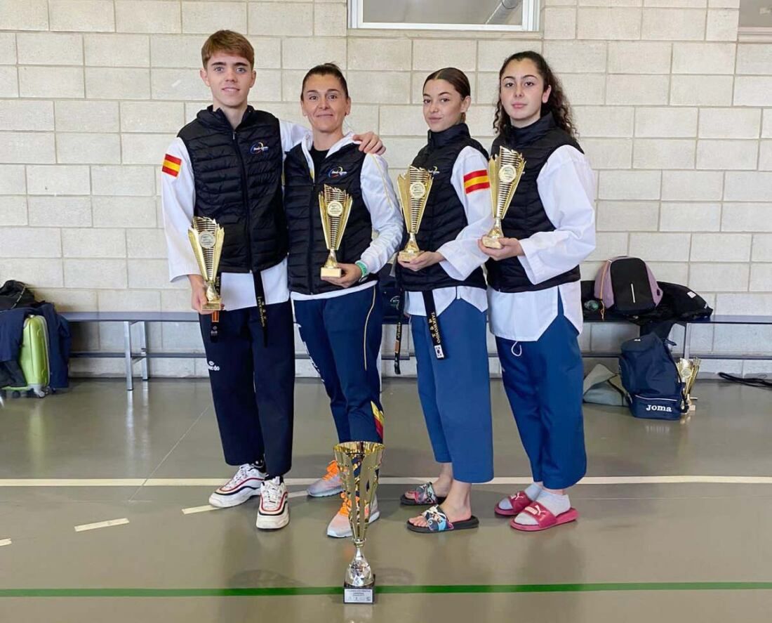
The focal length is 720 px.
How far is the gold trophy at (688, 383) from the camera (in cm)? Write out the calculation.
Edge pixels: (691, 358), (686, 412)
Real size ≈ 30.2 cm
Size in pixels = √((691 − 686)² + (412 − 358)²) = 54 px
Depth = focal length × real size / size in pixels = 720 × 30.2 / 54 = 402.7 cm
